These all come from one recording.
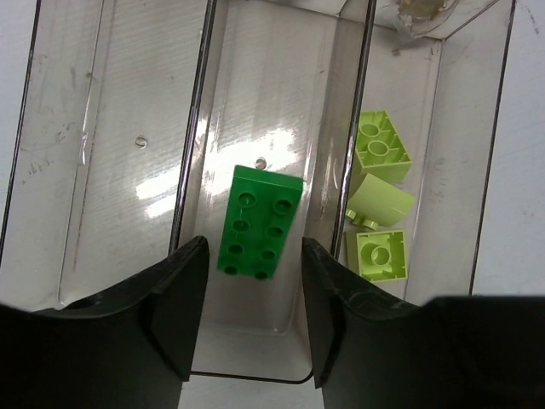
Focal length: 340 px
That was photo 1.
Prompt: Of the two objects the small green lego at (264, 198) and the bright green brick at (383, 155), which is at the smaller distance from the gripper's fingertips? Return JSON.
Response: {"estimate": "small green lego"}

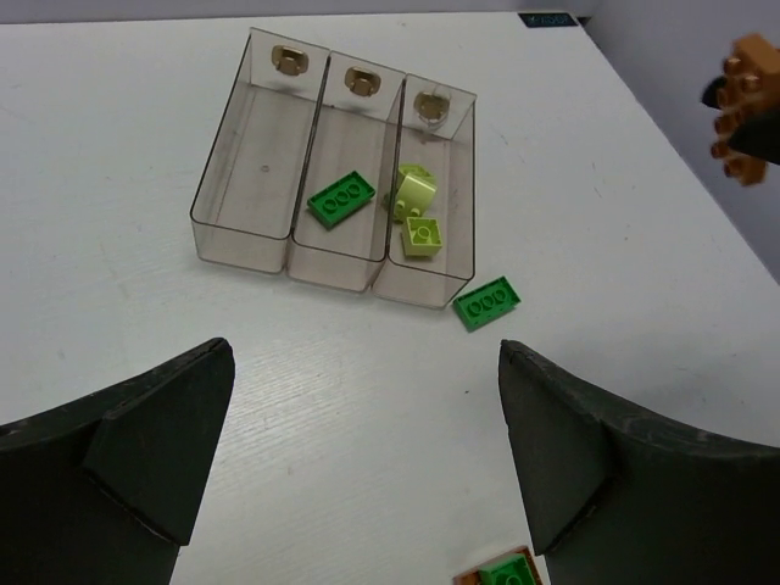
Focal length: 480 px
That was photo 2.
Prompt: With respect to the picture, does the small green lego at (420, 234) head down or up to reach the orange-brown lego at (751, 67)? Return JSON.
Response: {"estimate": "up"}

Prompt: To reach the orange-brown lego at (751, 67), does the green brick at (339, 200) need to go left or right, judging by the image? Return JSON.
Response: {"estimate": "right"}

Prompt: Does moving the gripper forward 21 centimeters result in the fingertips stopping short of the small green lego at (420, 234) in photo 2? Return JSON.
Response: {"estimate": true}

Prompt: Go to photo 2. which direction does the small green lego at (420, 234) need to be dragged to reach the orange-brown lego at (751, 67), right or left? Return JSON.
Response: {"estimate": "right"}

